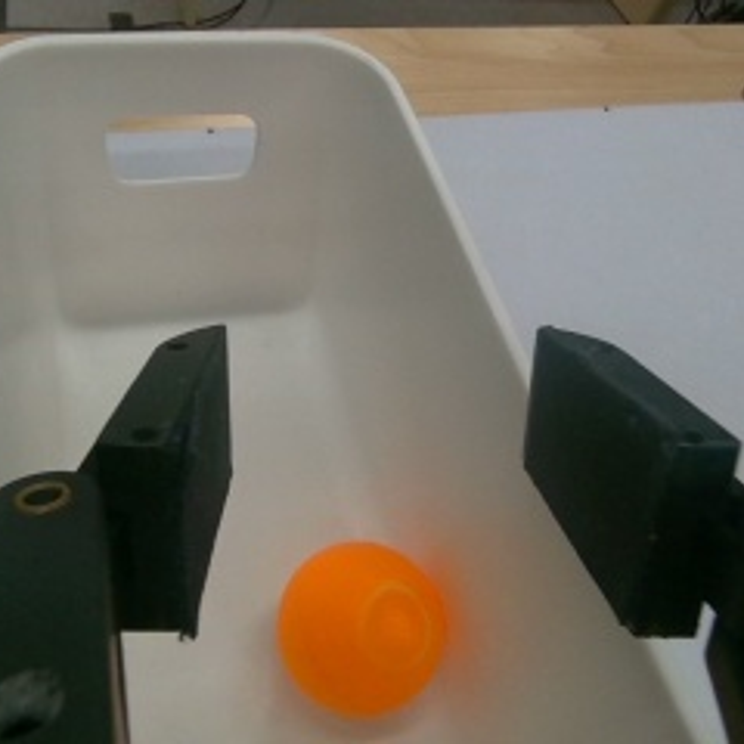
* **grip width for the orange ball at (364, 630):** 4.4 centimeters
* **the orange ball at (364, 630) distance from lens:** 17.1 centimeters
